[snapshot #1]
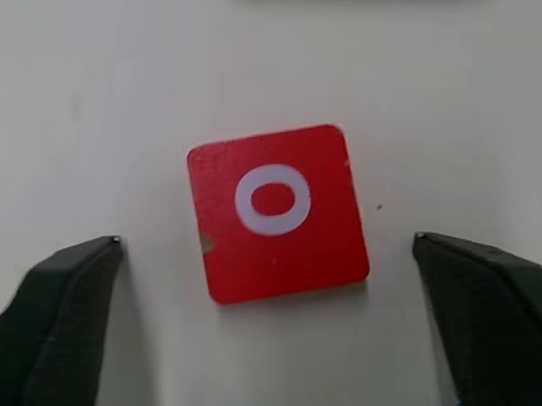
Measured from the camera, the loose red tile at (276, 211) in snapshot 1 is 3.8 inches away.
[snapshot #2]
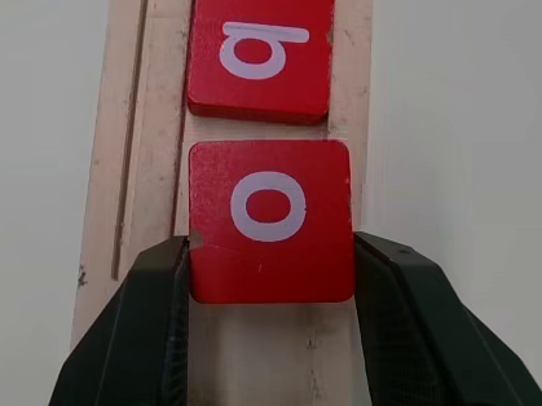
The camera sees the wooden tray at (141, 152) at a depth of 4.3 inches.
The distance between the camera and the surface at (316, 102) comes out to 4.3 inches.
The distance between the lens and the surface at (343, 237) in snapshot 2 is 3.7 inches.
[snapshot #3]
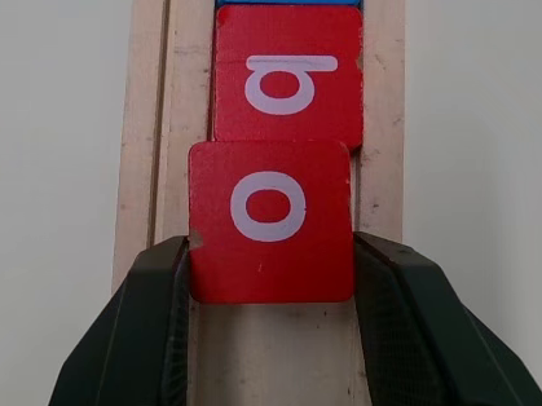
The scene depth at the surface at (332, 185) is 3.7 inches.
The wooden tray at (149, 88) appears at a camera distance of 4.3 inches.
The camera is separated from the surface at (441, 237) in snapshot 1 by 3.9 inches.
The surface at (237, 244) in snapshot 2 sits 3.6 inches from the camera.
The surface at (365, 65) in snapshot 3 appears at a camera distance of 4.5 inches.
